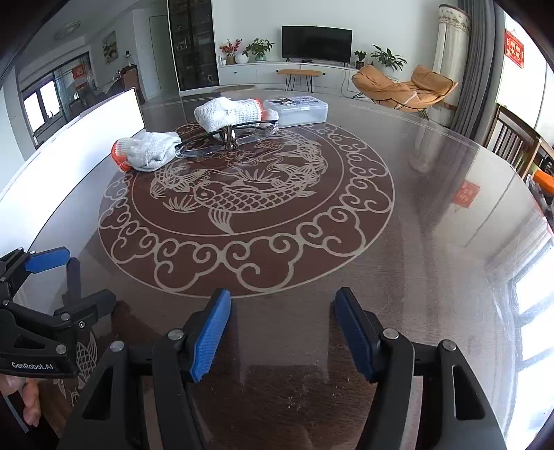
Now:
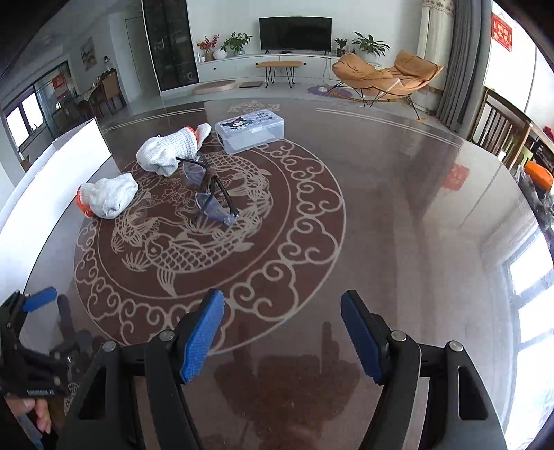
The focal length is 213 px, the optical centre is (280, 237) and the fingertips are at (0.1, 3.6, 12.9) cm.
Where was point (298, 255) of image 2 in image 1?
[358, 204]
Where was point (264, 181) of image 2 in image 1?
[315, 148]
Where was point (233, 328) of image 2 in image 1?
[302, 263]
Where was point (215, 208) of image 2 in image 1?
[271, 164]
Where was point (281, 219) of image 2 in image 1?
[338, 176]
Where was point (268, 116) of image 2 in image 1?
[314, 100]
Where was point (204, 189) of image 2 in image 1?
[258, 149]
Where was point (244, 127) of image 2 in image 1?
[293, 105]
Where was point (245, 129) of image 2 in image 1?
[295, 107]
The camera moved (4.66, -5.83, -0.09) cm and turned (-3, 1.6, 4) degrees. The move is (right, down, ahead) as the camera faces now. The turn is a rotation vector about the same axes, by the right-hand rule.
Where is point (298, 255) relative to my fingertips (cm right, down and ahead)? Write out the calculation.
Same point in image 1: (358, 204)
Lens distortion: small
With the camera's turn undone = (358, 204) rotated by (3, -1.6, -4) degrees = (349, 188)
Disparity in y = 188 - 255 = -67 px
Pixels from centre = 188 - 237 = -49 px
Depth = (focal length * move down - pixels from centre * move ahead) / disparity = (213 * (-5.83) - (-49) * (-0.09)) / (-67) = (-1241.79 - 4.41) / (-67) = -1246.2 / (-67) = 18.6 cm
Right of the camera = (x - centre x) * depth / focal length = (298 - 280) * 18.6 / 213 = 1.6 cm
Down from the camera = (y - centre y) * depth / focal length = (255 - 237) * 18.6 / 213 = 1.6 cm
Offset = (right, down, depth) - fingertips = (1.6, 1.6, 18.6) - (0.1, 3.6, 12.9) = (1.5, -2.0, 5.7) cm
If I closed now, would that point be between the fingertips? no
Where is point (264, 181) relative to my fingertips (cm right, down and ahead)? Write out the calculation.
Same point in image 1: (315, 148)
Lens distortion: too large to triangulate
Depth by eye ~ 23.6 cm
Right of the camera ~ -1.8 cm
Down from the camera ~ -6.4 cm
Offset = (right, down, depth) - fingertips = (-1.8, -6.4, 23.6) - (0.1, 3.6, 12.9) = (-1.9, -10.0, 10.7) cm
If I closed now, would that point be between the fingertips? no
